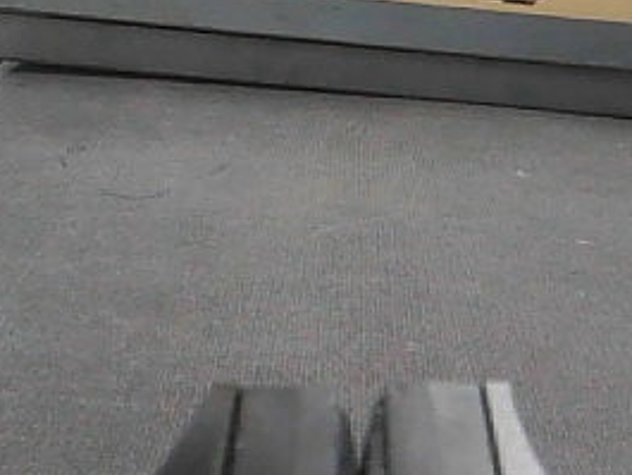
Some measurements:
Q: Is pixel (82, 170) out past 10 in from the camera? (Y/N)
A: Y
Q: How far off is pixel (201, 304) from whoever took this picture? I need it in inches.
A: about 22.0 in
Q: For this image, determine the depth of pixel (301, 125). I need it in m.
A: about 0.842 m
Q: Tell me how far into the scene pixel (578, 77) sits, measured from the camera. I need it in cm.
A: about 92.6 cm
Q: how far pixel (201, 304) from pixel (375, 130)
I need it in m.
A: about 0.315 m
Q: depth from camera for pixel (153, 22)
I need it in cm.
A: about 90.8 cm
